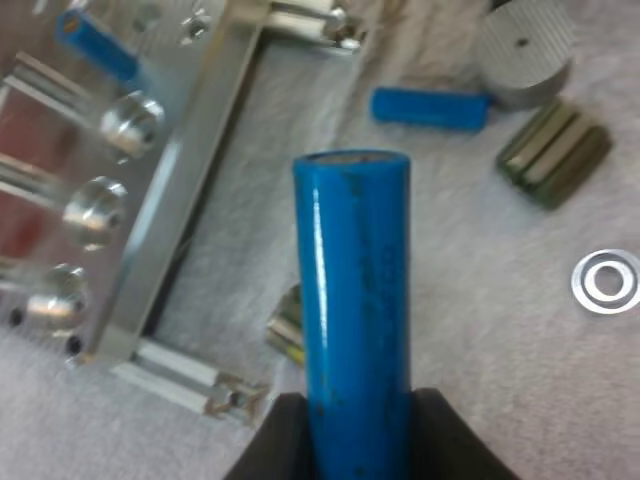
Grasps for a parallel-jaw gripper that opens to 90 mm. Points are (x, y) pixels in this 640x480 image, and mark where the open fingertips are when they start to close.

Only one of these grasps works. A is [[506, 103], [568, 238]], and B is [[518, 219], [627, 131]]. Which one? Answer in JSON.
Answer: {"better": "B", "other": "blocked"}

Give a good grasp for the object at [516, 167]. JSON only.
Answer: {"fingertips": [[507, 207], [599, 111]]}

